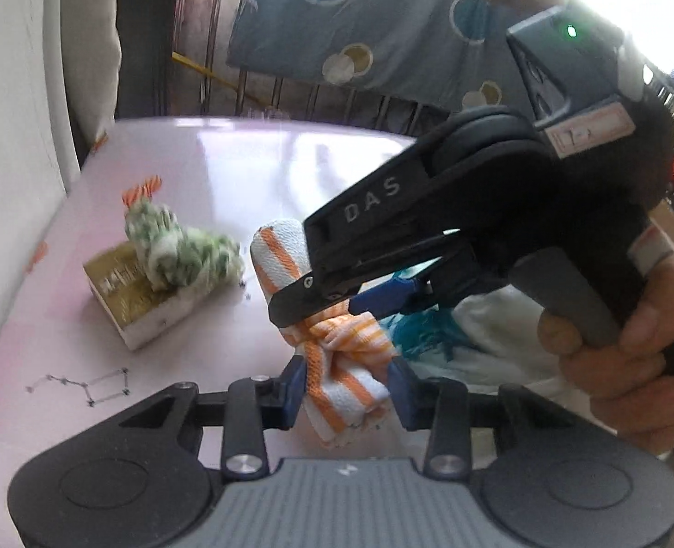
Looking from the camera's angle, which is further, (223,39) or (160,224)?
(223,39)

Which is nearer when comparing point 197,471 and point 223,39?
point 197,471

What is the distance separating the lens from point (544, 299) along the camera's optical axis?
10.5cm

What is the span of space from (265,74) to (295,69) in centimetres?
12.0

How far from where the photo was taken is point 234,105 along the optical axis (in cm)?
127.5

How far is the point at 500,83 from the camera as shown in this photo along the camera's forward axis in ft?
3.819

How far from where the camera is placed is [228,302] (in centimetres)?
24.3

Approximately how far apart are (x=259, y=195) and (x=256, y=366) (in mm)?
182

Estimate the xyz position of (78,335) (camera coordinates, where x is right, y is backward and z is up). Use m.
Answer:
(-0.185, -0.193, -0.042)

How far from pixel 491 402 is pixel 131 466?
92 millimetres

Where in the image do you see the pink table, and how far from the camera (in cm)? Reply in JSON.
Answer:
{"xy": [205, 162], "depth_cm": 35.1}

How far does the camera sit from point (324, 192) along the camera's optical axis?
1.172 ft

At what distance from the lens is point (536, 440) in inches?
2.36

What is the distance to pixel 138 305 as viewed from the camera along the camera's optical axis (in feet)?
0.642

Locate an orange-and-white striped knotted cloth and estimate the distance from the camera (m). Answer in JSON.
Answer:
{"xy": [339, 361], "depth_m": 0.171}

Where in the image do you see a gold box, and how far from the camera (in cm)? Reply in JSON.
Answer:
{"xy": [131, 301], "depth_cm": 19.6}

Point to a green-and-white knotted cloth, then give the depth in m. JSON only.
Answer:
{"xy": [182, 250], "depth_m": 0.204}

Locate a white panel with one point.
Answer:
(15,153)

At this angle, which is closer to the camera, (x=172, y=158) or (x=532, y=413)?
(x=532, y=413)

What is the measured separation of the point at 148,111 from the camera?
0.598m

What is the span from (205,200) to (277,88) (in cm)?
117.5

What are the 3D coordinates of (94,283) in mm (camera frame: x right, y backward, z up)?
(-169, -197, -5)

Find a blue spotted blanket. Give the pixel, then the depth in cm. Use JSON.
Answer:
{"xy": [367, 23], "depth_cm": 101.8}
